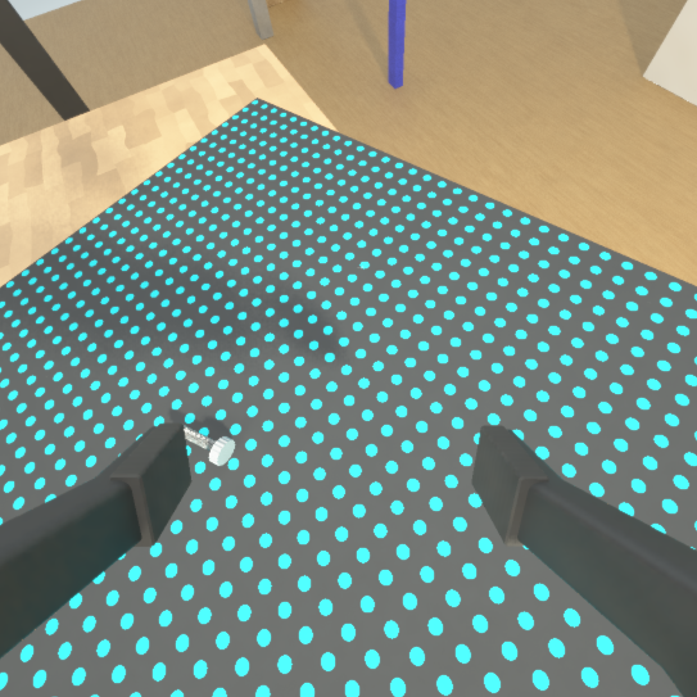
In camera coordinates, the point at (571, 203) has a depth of 54.2 inches.
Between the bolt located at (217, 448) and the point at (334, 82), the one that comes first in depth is the bolt located at (217, 448).
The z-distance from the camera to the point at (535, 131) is 62.1 inches.
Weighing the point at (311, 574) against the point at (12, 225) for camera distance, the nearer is the point at (311, 574).
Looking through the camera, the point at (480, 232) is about 9.2 inches away.
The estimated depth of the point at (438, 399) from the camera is 7.4 inches.
